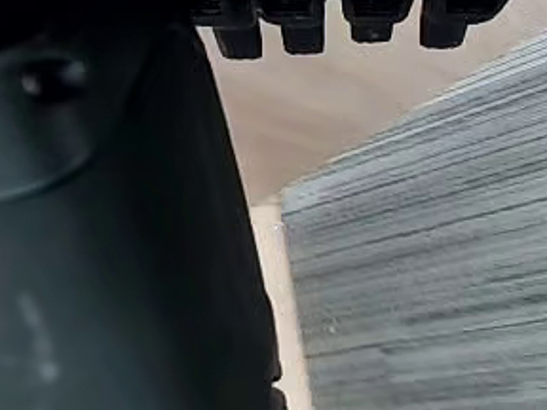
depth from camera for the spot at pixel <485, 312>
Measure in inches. Its depth is about 23.8 inches.
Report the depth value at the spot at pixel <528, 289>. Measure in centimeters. Roughly 57.8 centimeters from the viewpoint.
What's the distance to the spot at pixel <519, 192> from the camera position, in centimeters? The depth is 59.0 centimeters.
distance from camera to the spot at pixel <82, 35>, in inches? Close to 2.0 inches.
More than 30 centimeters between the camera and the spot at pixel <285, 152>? Yes
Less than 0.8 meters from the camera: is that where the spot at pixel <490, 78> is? Yes
